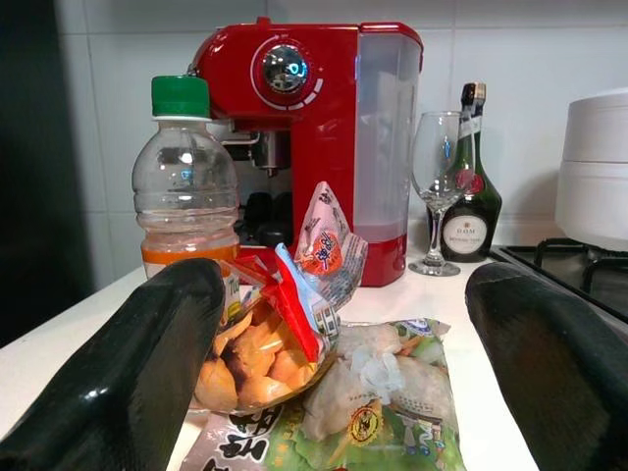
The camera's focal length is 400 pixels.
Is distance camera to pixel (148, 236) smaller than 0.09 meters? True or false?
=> false
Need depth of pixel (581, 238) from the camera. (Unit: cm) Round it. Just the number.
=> 48
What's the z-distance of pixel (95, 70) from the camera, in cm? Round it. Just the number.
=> 65
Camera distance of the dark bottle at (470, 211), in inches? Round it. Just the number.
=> 22
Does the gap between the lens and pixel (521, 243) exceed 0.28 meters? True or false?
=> true
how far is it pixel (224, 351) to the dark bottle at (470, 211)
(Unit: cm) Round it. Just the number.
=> 45
